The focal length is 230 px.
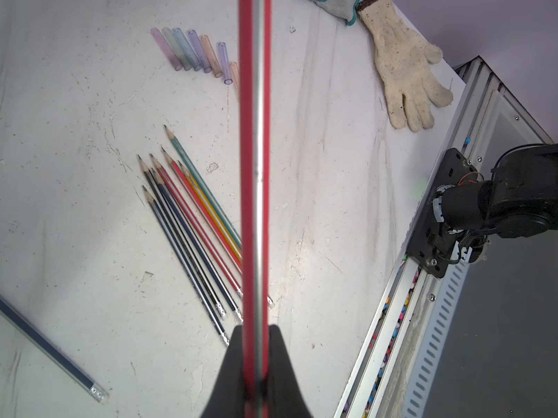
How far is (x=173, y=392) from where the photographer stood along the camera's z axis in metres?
0.229

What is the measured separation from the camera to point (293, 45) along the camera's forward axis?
1.086 ft

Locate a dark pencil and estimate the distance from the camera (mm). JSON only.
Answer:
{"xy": [19, 321], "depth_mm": 186}

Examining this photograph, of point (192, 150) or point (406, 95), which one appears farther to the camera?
point (406, 95)

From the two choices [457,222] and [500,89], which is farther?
[500,89]

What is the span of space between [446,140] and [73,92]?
0.542 meters

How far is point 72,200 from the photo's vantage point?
211 mm

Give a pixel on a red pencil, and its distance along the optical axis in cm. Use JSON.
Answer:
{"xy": [255, 163], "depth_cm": 4.9}

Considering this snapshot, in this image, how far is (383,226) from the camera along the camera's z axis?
35.7 centimetres

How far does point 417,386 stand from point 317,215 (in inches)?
10.52

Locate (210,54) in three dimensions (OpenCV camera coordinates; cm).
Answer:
(-8.5, -17.7, 27.9)

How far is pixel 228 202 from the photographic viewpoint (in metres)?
0.272

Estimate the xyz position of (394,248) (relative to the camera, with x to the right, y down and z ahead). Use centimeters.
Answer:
(16.6, 5.4, 36.0)

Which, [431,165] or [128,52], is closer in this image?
[128,52]

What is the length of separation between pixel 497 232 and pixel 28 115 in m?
0.530

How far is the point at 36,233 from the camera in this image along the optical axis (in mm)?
198

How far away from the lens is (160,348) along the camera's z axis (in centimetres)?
22.8

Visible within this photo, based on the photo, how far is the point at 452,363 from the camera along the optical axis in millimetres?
377

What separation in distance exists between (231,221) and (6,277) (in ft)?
0.674
